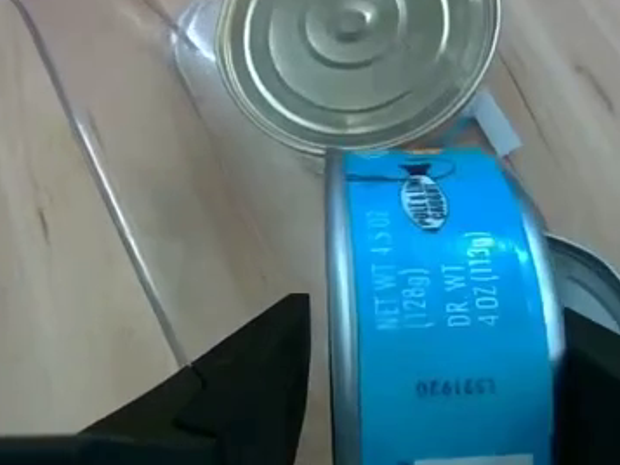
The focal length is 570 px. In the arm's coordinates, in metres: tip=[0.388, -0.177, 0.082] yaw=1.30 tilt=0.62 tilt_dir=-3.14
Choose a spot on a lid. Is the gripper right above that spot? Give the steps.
Lid: at (356, 49)
Going straight down, the gripper lands at: (420, 322)
Error right in the image: about -0.021 m
Error up in the image: about 0.083 m
Image right, in the arm's axes = (cos(yaw), sin(yaw)) = (cos(1.30), sin(1.30)) = (0.267, 0.964)
Image up, in the arm's axes = (-sin(yaw), cos(yaw)) = (-0.964, 0.267)
Move = error right * image right + error up * image up = -0.021 * (0.267, 0.964) + 0.083 * (-0.964, 0.267) = (-0.086, 0.002) m
Goal = tip + move = (0.388, -0.177) + (-0.086, 0.002) = (0.302, -0.175) m
Distance to move = sqrt((-0.086)^2 + 0.002^2) = 0.086 m
Lined up (within 0.02 m)? 0.086 >= 0.02, so no
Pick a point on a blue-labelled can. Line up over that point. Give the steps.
Blue-labelled can: at (445, 325)
Going straight down, the gripper lands at: (420, 322)
Error right in the image: about 0.007 m
Error up in the image: about -0.002 m
Image right, in the arm's axes = (cos(yaw), sin(yaw)) = (cos(1.30), sin(1.30)) = (0.267, 0.964)
Image up, in the arm's axes = (-sin(yaw), cos(yaw)) = (-0.964, 0.267)
Move = error right * image right + error up * image up = 0.007 * (0.267, 0.964) + (-0.002) * (-0.964, 0.267) = (0.004, 0.006) m
Goal = tip + move = (0.388, -0.177) + (0.004, 0.006) = (0.392, -0.171) m
Distance to move = sqrt(0.004^2 + 0.006^2) = 0.007 m
Lined up already (within 0.02 m)? 0.007 < 0.02, so yes
